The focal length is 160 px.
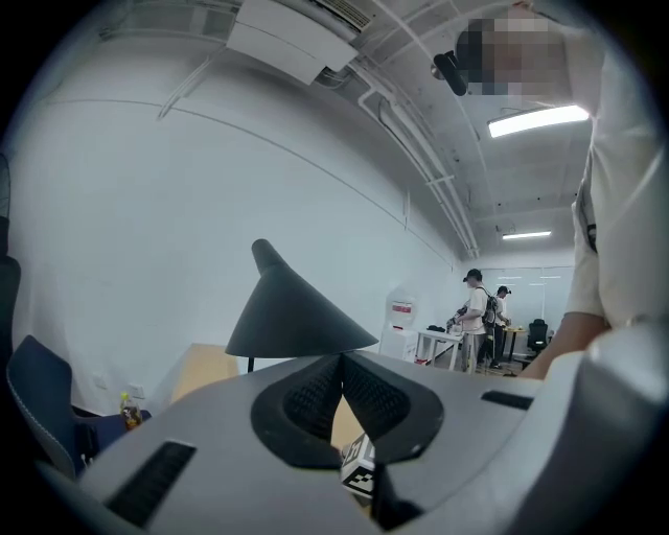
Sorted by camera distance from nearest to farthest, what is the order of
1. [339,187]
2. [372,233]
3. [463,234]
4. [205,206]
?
[205,206]
[339,187]
[372,233]
[463,234]

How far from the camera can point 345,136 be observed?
4.585 feet

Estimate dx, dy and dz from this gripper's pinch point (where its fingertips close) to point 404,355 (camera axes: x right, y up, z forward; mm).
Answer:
(649, -792, 1242)

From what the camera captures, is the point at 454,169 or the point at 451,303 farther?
the point at 451,303

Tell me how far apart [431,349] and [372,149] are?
3.281m

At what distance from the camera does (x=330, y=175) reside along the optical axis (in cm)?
125.9

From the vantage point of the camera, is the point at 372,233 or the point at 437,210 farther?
the point at 437,210

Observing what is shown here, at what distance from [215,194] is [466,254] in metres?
5.747

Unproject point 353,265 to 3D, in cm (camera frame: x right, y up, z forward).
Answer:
(15.4, 2.7, 137.3)

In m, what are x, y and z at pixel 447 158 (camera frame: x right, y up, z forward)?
(2.067, 2.057, 2.205)

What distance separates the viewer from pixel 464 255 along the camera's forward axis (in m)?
4.086

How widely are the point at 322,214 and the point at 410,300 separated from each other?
1176 millimetres

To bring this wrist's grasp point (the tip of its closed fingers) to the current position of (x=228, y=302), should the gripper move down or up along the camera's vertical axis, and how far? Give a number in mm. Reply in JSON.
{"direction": "down", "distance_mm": 137}

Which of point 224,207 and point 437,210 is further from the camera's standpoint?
point 437,210

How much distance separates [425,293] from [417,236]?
35.49 inches

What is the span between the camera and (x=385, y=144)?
6.125 feet

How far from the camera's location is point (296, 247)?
41.67 inches

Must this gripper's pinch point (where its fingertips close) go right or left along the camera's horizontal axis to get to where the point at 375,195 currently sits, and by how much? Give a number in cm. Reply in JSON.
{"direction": "right", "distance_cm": 42.7}

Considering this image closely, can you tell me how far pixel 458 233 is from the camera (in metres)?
2.803

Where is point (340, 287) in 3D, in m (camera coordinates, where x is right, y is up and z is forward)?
(0.032, -0.154, 1.271)

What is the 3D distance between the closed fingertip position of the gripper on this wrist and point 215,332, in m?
0.967

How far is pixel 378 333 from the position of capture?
155.6 centimetres

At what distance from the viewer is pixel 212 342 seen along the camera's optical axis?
0.704 metres

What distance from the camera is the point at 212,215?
29.05 inches

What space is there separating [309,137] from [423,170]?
4.674ft

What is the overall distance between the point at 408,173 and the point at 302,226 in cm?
216.7

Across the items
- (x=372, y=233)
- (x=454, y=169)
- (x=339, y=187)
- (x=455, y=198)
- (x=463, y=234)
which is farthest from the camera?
(x=463, y=234)
